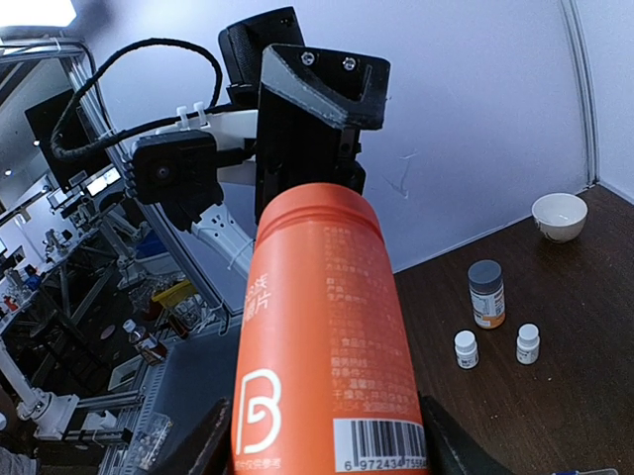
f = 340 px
In camera coordinates, the orange bottle at pixel column 322, row 336 has a depth of 7.5 centimeters.
The depth gap between pixel column 264, row 317 and the farther pixel column 504, row 262 is 50.3 centimeters.
The estimated depth of the bowl at pixel column 560, row 216 from the camera is 56.4 centimeters.
The distance from the camera to pixel column 483, row 435 is 34.8 centimeters.
The camera sees pixel column 445, row 198 at a depth of 69.7 centimeters.
